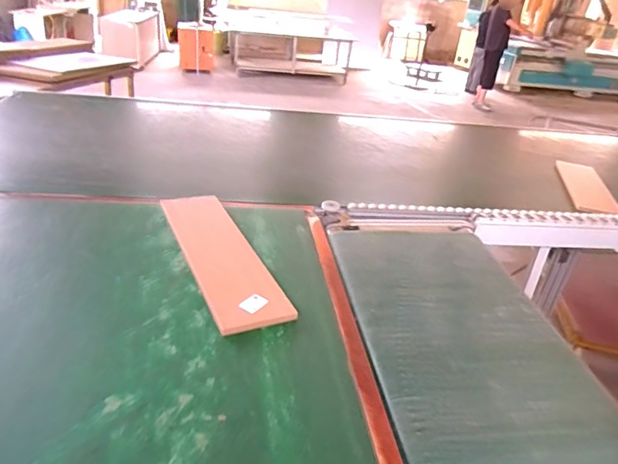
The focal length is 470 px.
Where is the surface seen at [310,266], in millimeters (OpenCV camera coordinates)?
(5, 93, 1293)

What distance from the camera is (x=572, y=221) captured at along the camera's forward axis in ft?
5.754

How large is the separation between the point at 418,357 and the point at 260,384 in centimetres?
34.8

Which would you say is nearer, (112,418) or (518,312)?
(112,418)

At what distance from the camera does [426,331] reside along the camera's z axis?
1.091m

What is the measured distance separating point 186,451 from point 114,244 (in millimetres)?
661

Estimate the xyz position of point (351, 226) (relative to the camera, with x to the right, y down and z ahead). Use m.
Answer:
(0.137, -0.018, 1.548)

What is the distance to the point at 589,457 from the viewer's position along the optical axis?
843 millimetres

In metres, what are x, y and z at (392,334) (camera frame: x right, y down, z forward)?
(0.192, 0.234, 1.084)

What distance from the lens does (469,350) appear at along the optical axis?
1028mm

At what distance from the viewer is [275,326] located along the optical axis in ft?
3.483

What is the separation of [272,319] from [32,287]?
0.537m

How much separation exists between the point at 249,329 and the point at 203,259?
29.5 centimetres

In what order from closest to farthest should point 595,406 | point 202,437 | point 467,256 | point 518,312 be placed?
1. point 202,437
2. point 595,406
3. point 518,312
4. point 467,256

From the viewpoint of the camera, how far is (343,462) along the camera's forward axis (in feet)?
2.566

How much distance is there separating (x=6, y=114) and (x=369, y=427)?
6.452 feet

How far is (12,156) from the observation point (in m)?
1.926

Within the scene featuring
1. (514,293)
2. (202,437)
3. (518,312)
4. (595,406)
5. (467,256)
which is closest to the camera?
(202,437)

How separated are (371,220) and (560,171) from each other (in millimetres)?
1450

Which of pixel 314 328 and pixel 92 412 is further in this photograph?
pixel 314 328

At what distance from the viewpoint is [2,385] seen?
2.787 feet

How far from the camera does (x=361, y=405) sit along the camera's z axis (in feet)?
2.914

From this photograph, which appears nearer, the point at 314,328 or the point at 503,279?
the point at 314,328
